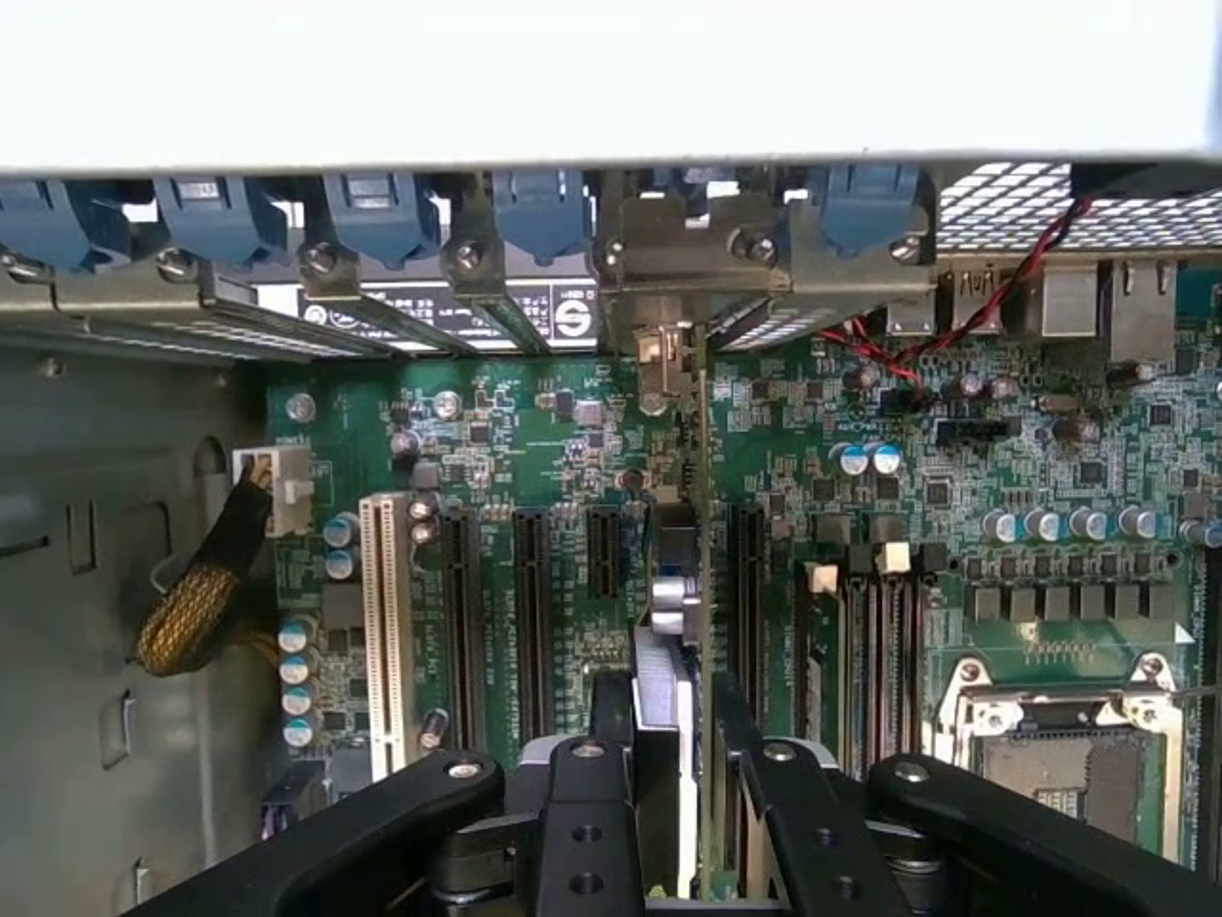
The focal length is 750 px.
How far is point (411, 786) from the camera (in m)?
0.096
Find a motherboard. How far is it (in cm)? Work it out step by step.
Pixel: (957, 562)
Endpoints: (281, 601), (1206, 566)
Span in the image = √((1206 - 281)² + (601 - 566)²) = 926 px
Real span ≈ 27.4 cm
Distance from the camera = focal length · real span / span in the image = 750 · 27.4 / 926 = 22.2 cm
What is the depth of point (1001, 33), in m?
0.062
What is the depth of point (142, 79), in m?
0.060
